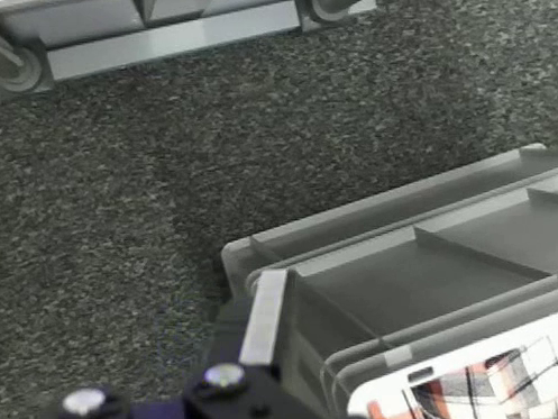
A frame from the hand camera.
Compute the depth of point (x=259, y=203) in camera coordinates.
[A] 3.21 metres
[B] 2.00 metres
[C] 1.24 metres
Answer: [C] 1.24 metres
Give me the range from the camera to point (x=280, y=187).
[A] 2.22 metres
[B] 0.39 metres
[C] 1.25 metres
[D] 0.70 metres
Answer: [C] 1.25 metres
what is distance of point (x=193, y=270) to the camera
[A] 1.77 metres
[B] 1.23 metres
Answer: [B] 1.23 metres
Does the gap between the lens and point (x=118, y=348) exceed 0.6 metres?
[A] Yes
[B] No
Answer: [A] Yes
